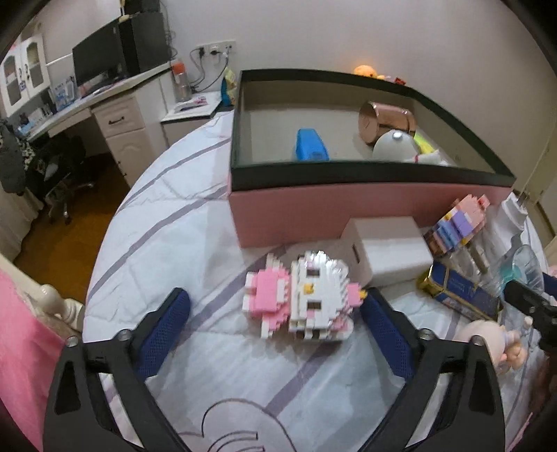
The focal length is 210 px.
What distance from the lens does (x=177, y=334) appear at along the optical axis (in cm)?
8.7

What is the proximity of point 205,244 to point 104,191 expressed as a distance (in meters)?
1.696

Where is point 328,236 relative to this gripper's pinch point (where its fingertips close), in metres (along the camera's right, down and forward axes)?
(0.035, -0.030, 0.003)

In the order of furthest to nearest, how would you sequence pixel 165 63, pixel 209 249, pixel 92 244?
pixel 92 244 → pixel 165 63 → pixel 209 249

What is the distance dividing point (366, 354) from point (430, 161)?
0.126 metres

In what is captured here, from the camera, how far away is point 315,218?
0.395 ft

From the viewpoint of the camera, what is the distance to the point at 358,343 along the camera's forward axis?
92 millimetres

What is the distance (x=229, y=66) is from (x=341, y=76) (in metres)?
1.134

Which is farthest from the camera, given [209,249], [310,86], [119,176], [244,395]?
[119,176]

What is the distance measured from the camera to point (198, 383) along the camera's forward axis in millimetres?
79

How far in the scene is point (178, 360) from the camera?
0.085 meters

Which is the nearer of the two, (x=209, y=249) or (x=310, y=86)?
(x=209, y=249)

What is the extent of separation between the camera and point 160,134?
3.143 feet

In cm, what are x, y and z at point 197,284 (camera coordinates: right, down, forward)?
(-4.2, 3.1, 11.2)

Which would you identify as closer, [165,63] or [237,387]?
[237,387]

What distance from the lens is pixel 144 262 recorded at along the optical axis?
0.390 feet

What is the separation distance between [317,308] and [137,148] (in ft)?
3.865

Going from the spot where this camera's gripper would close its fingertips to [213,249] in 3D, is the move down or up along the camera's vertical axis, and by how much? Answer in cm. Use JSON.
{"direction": "up", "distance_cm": 2.2}

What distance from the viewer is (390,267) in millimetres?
100

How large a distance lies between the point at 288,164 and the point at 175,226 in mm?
90

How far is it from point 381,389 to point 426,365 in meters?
0.045

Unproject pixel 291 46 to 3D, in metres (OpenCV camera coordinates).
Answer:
(0.107, -1.041, 0.890)

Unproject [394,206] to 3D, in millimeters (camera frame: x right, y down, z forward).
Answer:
(75, -14, 118)

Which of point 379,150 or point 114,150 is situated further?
point 114,150

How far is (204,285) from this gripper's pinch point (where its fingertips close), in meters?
0.042

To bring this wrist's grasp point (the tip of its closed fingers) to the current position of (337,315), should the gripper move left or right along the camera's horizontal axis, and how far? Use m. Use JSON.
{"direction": "right", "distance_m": 0.028}

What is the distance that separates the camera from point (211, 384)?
79mm
